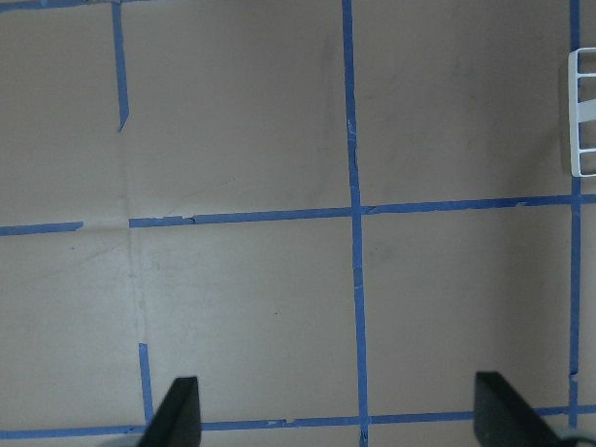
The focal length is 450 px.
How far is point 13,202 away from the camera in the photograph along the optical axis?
49.9 centimetres

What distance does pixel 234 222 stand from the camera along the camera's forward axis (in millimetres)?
496

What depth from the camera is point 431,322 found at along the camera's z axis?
0.51m

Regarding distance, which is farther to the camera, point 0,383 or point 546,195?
point 0,383

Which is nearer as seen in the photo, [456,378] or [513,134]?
[513,134]

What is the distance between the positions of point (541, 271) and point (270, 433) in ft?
1.17

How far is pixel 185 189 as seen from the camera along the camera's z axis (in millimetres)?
493

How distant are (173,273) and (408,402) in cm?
30.5

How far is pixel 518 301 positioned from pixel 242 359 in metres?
0.32

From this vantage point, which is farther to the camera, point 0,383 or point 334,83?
point 0,383

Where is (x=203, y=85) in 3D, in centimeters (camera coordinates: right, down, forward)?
(-10.0, -14.7, 47.8)

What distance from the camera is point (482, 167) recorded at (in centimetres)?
48.4

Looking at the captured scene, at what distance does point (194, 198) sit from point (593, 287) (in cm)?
45.1

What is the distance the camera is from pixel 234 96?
479mm

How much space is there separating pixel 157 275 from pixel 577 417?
1.661 feet

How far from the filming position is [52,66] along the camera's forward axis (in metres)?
0.48

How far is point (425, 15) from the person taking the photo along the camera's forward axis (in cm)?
46.5

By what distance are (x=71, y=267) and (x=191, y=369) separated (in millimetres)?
178

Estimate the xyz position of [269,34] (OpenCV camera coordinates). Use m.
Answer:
(-0.030, -0.197, 0.470)

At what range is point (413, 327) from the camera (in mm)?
507

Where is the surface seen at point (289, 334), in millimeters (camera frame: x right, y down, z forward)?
(-9, 126, 511)
